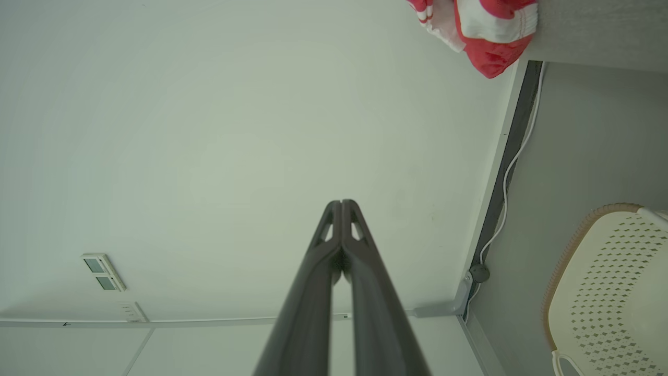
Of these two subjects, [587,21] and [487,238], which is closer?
[587,21]

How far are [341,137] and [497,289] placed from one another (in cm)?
64.0

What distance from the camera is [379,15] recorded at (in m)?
0.501

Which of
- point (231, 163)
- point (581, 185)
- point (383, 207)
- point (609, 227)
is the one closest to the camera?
point (609, 227)

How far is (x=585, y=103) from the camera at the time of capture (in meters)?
0.448

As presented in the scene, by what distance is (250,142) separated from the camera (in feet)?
2.006

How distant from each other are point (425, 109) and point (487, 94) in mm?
141

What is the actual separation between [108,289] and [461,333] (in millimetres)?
1158

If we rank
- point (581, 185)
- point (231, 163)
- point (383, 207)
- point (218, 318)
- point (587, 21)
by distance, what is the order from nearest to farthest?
point (587, 21)
point (581, 185)
point (231, 163)
point (383, 207)
point (218, 318)

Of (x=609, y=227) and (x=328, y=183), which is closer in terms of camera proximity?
(x=609, y=227)

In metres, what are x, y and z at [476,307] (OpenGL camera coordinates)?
(0.482, -0.412, -0.858)

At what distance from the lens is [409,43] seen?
0.526 meters

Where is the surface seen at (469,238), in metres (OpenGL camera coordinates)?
(0.410, -0.159, -0.773)

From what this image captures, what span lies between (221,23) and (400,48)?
0.360m

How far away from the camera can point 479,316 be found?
0.842 meters

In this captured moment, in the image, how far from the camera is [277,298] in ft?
2.825

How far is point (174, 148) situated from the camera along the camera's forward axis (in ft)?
1.974

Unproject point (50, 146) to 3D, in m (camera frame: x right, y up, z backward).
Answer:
(-0.670, 0.093, -0.577)

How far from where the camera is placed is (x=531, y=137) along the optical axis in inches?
23.05

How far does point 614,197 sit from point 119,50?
0.946m

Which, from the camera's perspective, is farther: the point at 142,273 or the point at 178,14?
the point at 142,273

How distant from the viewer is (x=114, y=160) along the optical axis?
1.979 feet

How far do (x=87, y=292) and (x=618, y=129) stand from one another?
1.421 m
